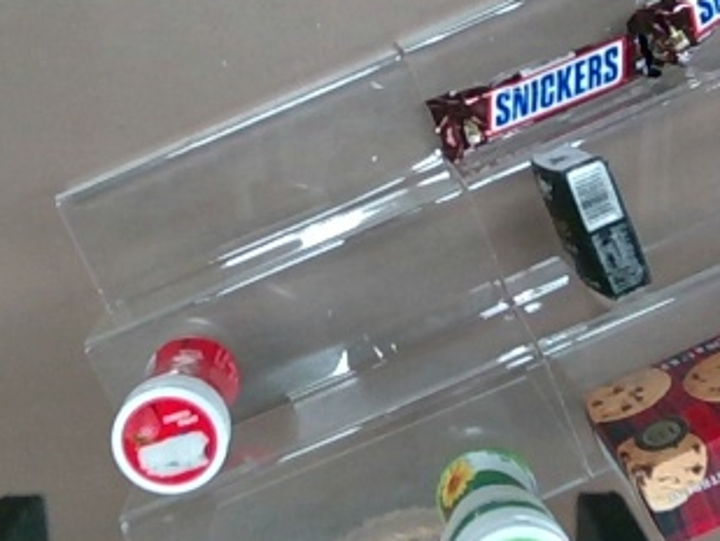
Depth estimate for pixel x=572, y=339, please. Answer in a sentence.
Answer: Judging by eye, pixel x=572, y=339 is 0.461 metres from the camera.
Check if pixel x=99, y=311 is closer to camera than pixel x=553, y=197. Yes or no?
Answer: No.
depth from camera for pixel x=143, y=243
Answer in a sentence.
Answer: The estimated depth of pixel x=143, y=243 from the camera is 0.577 metres.
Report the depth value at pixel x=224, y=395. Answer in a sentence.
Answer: Pixel x=224, y=395 has a depth from the camera of 0.454 metres.
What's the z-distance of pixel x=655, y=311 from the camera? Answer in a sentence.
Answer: In this image, the depth of pixel x=655, y=311 is roughly 0.446 metres.
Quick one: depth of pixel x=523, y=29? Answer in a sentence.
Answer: The distance between the camera and pixel x=523, y=29 comes out to 0.556 metres.
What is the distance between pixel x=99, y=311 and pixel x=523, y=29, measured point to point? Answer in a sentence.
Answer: The actual distance between pixel x=99, y=311 and pixel x=523, y=29 is close to 0.317 metres.
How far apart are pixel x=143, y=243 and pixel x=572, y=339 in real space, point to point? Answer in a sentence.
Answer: Measured point to point, pixel x=143, y=243 and pixel x=572, y=339 are 0.271 metres apart.
